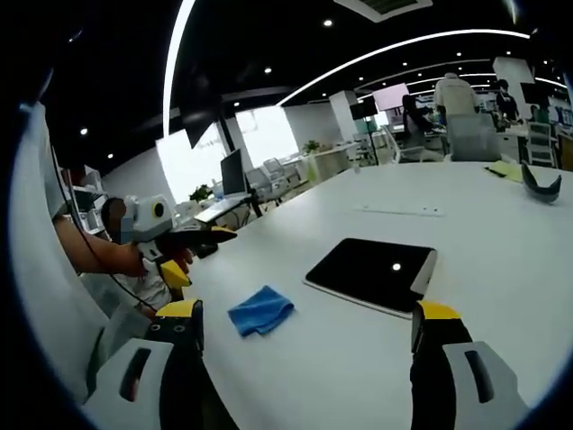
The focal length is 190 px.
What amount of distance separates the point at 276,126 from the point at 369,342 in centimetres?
573.1

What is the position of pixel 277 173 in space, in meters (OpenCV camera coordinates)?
(-0.216, -0.927, 4.189)

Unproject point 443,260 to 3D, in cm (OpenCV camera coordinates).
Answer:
(27.2, 7.8, 24.0)

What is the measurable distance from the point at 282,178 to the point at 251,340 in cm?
390.2

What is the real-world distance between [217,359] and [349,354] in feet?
0.679

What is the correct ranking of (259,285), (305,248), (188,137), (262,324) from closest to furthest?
(262,324) → (259,285) → (305,248) → (188,137)

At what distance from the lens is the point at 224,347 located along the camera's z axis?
9.90 inches

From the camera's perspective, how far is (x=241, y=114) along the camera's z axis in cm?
471.6

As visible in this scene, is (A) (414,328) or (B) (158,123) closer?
(A) (414,328)

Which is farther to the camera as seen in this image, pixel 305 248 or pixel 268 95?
pixel 268 95

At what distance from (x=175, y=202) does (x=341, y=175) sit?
13.421ft

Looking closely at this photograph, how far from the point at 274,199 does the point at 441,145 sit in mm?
2806

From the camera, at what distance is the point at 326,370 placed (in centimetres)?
16.9

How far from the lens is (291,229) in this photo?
633 millimetres

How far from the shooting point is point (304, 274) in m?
0.378

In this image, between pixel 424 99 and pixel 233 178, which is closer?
pixel 233 178

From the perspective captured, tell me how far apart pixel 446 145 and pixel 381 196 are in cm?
216.7

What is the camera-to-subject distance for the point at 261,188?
11.099ft

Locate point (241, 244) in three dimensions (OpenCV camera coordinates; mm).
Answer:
(-164, 106, 664)

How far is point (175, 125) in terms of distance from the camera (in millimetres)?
3655

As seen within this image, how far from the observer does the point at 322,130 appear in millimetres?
5710

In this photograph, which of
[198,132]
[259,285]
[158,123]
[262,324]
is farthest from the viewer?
[158,123]

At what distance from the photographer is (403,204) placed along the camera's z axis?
49.1cm
